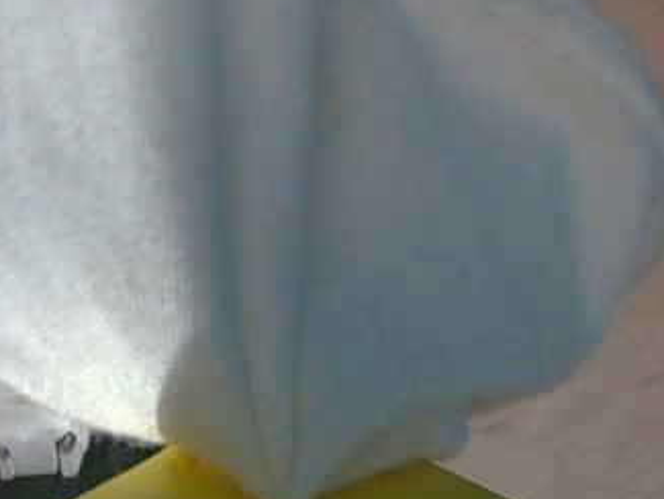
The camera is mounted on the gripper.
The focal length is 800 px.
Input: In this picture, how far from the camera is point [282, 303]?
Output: 3.3 inches
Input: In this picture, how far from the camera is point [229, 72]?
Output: 3.7 inches
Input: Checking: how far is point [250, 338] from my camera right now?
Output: 3.2 inches
